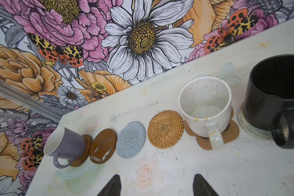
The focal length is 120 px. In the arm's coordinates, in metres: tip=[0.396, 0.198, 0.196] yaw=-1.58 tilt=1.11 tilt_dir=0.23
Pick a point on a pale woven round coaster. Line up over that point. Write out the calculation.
Pale woven round coaster: at (248, 128)
Going straight down, the gripper lands at: (197, 190)
Error right in the picture ≈ 0.122 m
Error up in the picture ≈ 0.098 m
Picture right, in the arm's axes = (cos(yaw), sin(yaw)) = (cos(-1.58), sin(-1.58)) = (-0.009, -1.000)
Picture up, in the arm's axes = (-sin(yaw), cos(yaw)) = (1.000, -0.009)
Move = error right * picture right + error up * picture up = 0.122 * (-0.009, -1.000) + 0.098 * (1.000, -0.009) = (0.097, -0.123) m
New position = tip + move = (0.396, 0.198) + (0.097, -0.123) = (0.493, 0.075) m
Length of the move = sqrt(0.097^2 + (-0.123)^2) = 0.157 m
Already lined up (within 0.02 m)? 0.157 >= 0.02, so no
